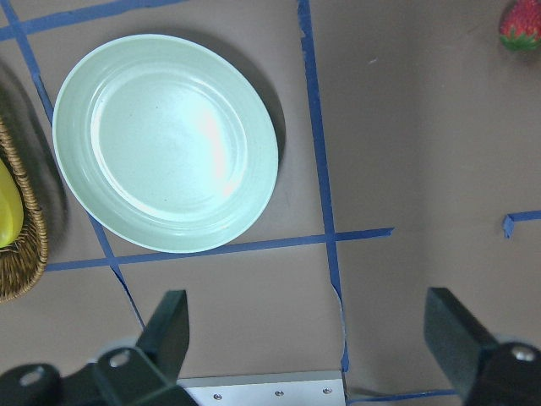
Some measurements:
Of the surface at <146, 132> and the surface at <274, 315>, nearest the camera position is the surface at <146, 132>.
Of the surface at <250, 319> and the surface at <110, 361>, nearest the camera position is the surface at <110, 361>.
Of the surface at <192, 26> and the surface at <272, 209>, nearest the camera position is the surface at <192, 26>.
The distance from the surface at <146, 132> to the surface at <192, 26> is ninety-nine millimetres.
By my estimate, the surface at <236, 206> is three hundred seventy-three millimetres from the camera.
distance from the surface at <110, 361> to the surface at <272, 209> is roughly two hundred ninety-seven millimetres
